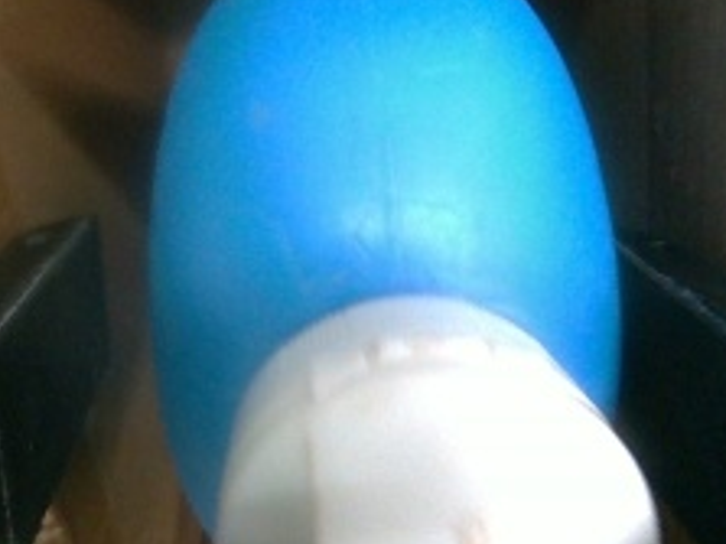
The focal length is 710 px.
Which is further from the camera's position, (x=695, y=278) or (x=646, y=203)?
(x=646, y=203)

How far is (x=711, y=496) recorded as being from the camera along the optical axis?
7.7cm

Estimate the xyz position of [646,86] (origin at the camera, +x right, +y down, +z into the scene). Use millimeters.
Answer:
(38, -25, 100)

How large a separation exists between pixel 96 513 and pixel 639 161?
9.1 centimetres

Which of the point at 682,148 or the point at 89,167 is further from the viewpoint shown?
the point at 89,167

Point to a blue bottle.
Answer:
(382, 161)

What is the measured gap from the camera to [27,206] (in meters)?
0.089

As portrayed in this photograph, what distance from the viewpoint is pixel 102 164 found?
0.133 metres

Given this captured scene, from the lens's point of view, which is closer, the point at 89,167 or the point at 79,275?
the point at 79,275

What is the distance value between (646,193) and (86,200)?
0.282 feet

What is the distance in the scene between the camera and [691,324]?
75 millimetres

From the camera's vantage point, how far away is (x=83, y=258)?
0.280ft

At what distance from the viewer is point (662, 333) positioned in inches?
3.14

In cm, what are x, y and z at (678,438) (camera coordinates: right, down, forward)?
(3.3, 1.7, 8.0)

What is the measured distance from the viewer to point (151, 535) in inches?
5.15

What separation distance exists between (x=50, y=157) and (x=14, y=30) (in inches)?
0.82

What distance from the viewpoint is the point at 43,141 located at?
0.353ft

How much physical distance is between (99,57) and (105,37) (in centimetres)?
1.1
